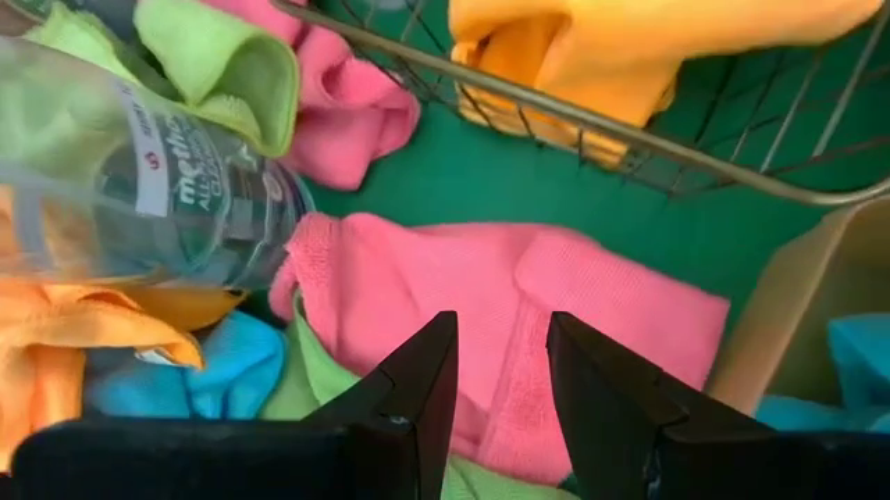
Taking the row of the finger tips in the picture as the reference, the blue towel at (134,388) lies below it.
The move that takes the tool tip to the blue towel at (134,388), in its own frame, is 17.9 centimetres left, 9.3 centimetres down and 10.2 centimetres forward.
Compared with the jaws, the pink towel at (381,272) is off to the left.
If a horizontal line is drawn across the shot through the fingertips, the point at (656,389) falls below it.
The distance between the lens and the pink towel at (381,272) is 24.9 centimetres.
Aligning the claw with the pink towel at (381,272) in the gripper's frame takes 4.8 centimetres left and 3.9 centimetres down.
